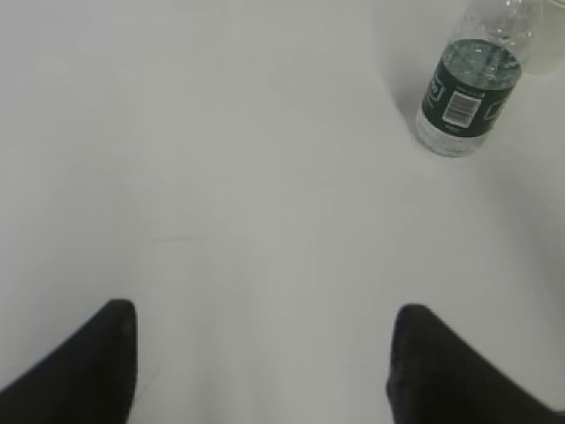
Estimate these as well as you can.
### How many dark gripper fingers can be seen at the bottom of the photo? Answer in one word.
Two

### Find the depth of pixel (533, 9). Spell it out.
thirty-eight centimetres

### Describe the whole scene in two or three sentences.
A mostly bare white surface fills the view, with a clear plastic bottle with a dark green label standing near the top right corner. A pale object is partly visible behind the bottle. Two dark, blurry gripper fingers reach in from the bottom corners.

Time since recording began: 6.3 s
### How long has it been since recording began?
It has been 6.3 seconds since recording began.

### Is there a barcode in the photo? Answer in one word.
Yes

### Pixel (342, 103) farther than the bottle near (473, 73) by? Spell it out.
ten centimetres

